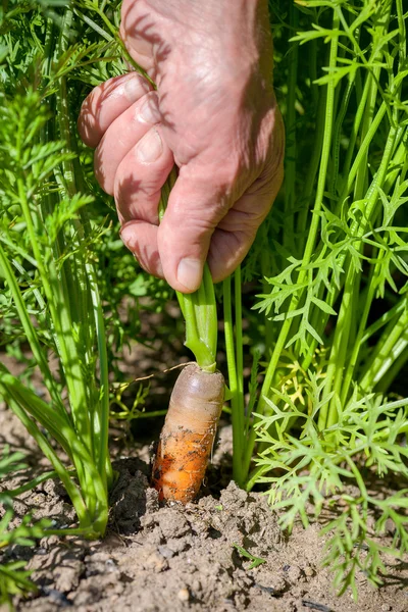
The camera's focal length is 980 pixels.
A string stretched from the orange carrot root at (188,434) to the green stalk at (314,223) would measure 0.15 m.
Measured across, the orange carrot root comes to 0.03 m.
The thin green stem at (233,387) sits 0.58 m from the camera.
